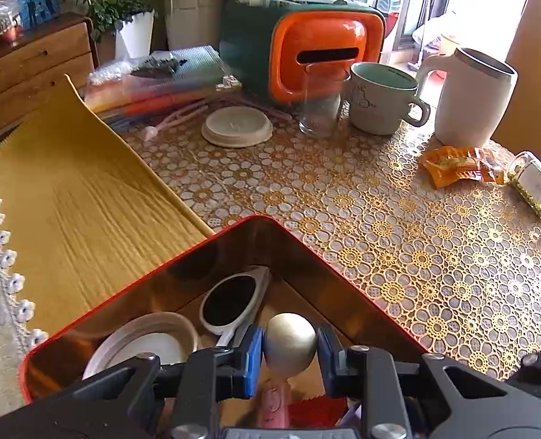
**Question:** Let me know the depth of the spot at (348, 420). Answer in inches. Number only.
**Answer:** 6.3

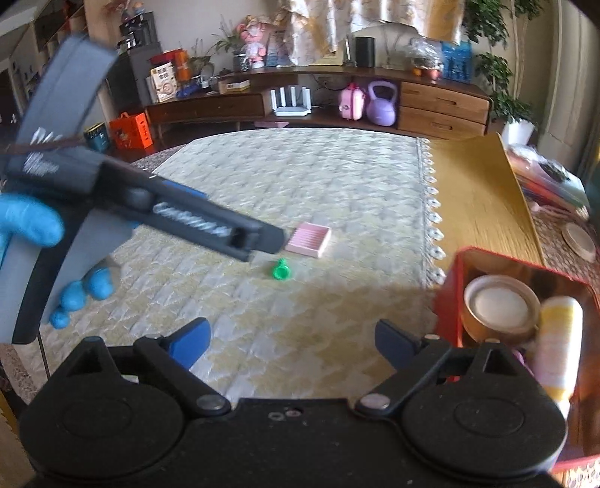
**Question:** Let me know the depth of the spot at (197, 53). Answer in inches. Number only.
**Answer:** 68.6

